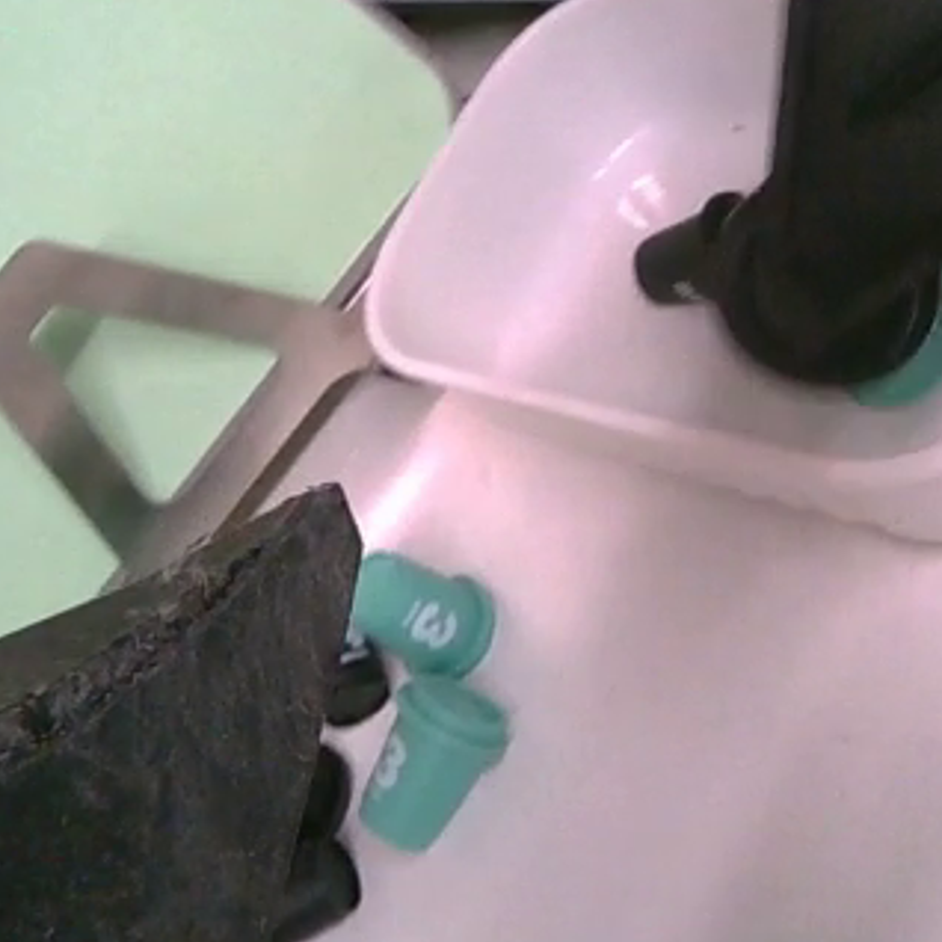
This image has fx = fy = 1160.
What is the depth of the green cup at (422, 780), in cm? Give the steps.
True span ≈ 4.8 cm
Edge pixels: (392, 842), (468, 688)
Apparent span = sqrt((468 - 392)^2 + (842 - 688)^2) = 172 px
Depth = focal length * true span / apparent span = 1160 * 4.8 / 172 = 32.4 cm
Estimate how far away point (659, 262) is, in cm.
38.1
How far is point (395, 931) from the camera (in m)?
0.337
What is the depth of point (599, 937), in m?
0.304
